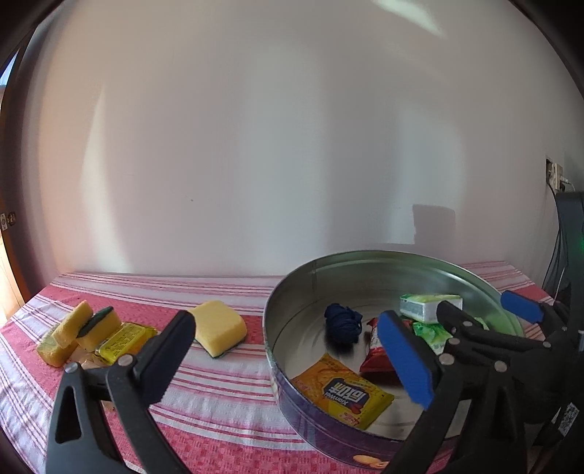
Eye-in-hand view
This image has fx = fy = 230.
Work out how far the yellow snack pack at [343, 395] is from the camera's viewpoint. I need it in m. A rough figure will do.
Somewhere near 0.14 meters.
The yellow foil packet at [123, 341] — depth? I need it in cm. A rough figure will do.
The yellow foil packet at [123, 341] sits about 19 centimeters away.
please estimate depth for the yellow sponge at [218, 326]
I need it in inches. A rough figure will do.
It's roughly 8 inches from the lens.
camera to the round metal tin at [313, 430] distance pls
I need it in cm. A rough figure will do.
It's roughly 10 centimeters from the lens.
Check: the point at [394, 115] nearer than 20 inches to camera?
Yes.
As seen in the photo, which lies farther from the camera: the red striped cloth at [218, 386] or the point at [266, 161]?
The point at [266, 161] is deeper.
